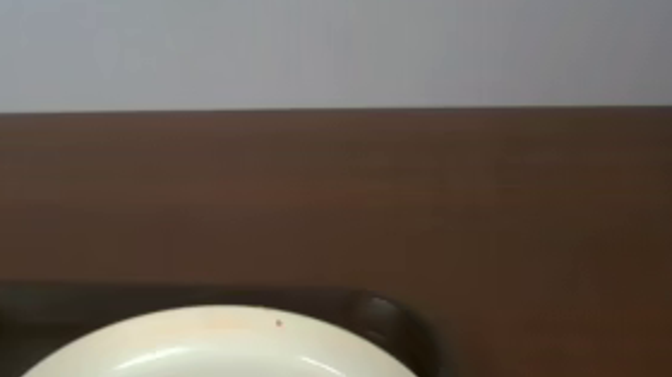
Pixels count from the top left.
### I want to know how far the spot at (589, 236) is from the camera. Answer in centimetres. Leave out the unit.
47.2

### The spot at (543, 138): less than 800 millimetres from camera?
yes

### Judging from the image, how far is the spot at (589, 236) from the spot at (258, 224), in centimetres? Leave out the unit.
19.0

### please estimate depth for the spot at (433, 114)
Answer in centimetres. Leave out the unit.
62.4

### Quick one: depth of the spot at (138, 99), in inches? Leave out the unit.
24.4

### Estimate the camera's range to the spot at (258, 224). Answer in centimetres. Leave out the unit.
47.2

